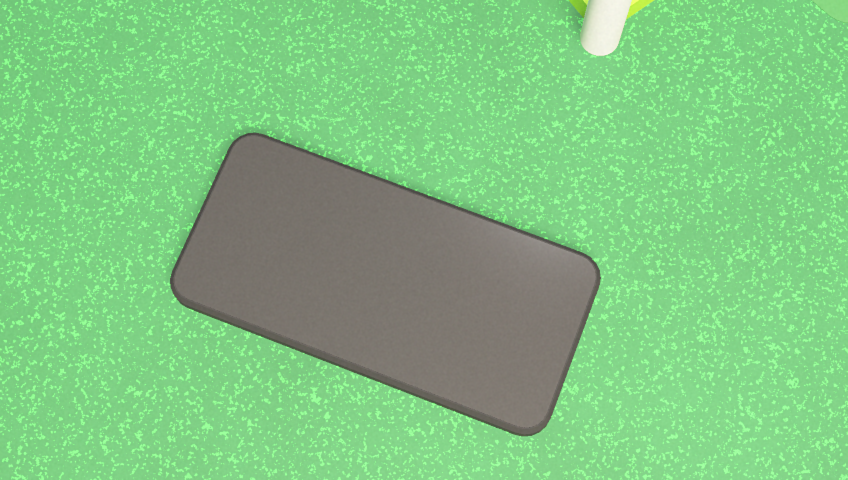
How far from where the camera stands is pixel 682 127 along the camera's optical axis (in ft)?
1.743

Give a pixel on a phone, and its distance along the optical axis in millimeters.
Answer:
(387,283), 505 millimeters

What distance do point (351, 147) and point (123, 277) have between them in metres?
0.096

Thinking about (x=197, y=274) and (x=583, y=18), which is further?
(x=583, y=18)

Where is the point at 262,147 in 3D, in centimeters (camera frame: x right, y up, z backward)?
(-5.9, 3.4, -52.0)

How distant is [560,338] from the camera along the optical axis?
1.638 feet

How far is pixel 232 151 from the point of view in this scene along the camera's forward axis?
0.520m

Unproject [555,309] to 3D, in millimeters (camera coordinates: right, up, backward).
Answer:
(46, -24, -502)

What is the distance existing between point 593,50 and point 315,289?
0.457 ft

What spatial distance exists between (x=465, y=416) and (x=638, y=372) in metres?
0.063

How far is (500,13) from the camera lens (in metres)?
0.545

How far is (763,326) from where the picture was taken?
50.9 cm

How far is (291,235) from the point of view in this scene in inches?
20.09

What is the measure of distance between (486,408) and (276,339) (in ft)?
0.254

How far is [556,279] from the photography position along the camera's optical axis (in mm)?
505

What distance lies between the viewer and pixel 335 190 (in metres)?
0.515
